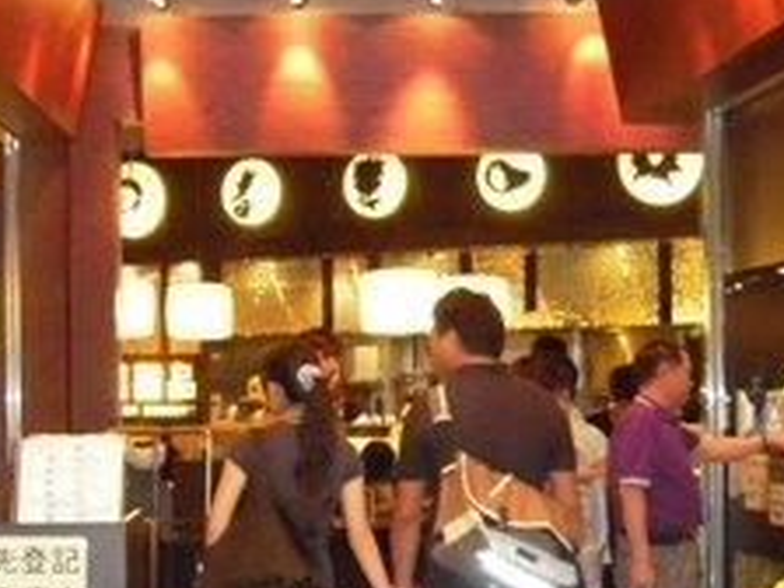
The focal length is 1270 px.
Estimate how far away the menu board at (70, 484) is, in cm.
302.0
